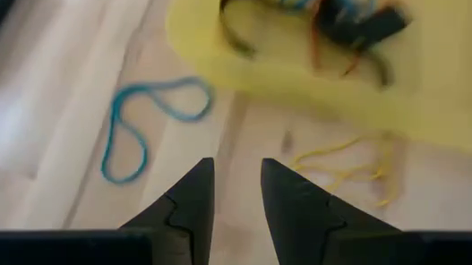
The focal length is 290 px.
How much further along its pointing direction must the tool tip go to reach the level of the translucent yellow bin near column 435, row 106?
10.4 cm
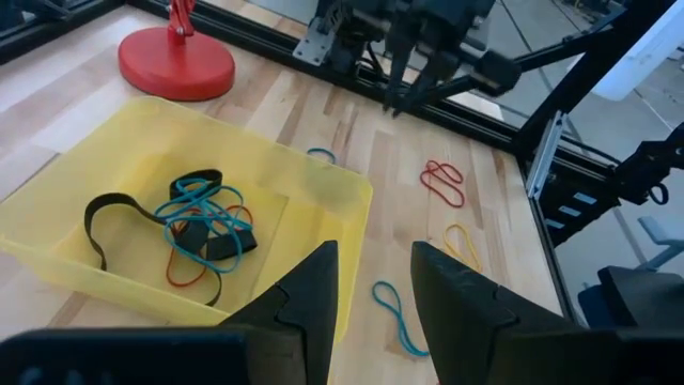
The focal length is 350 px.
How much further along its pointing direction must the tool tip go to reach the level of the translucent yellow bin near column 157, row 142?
27.6 cm
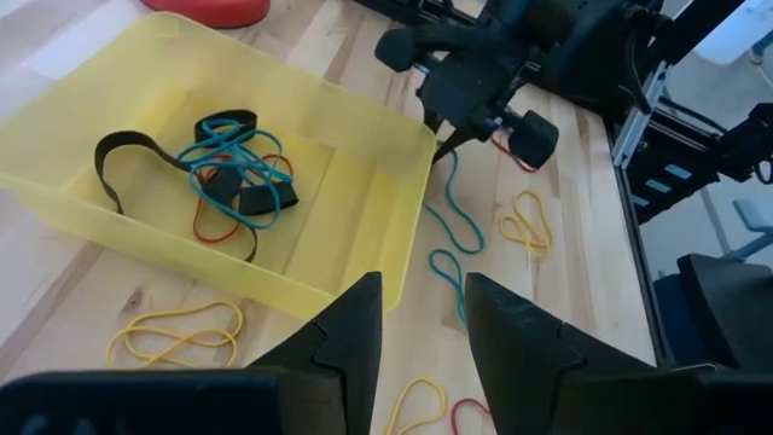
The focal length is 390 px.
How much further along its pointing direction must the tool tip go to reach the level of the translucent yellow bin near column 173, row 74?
27.5 cm
